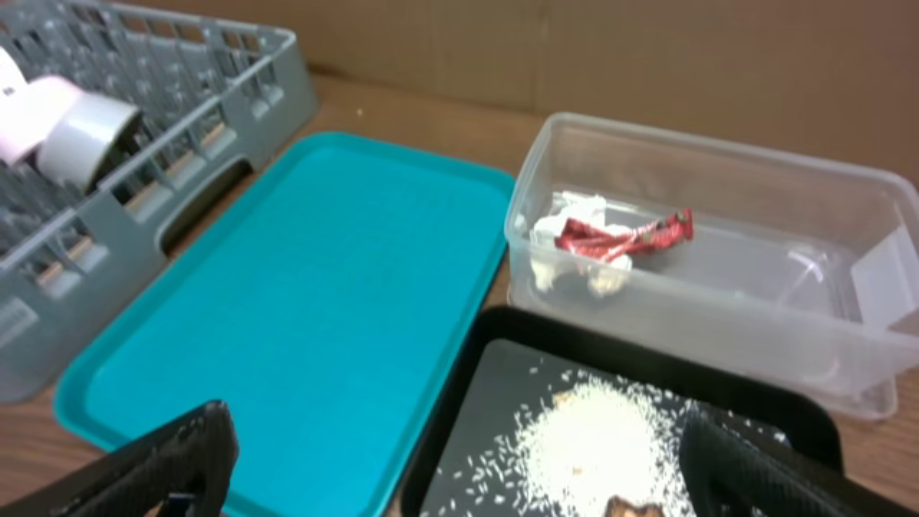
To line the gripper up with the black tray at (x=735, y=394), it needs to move twenty-two centimetres to the right.
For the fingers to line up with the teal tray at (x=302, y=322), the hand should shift fifteen centimetres to the left.
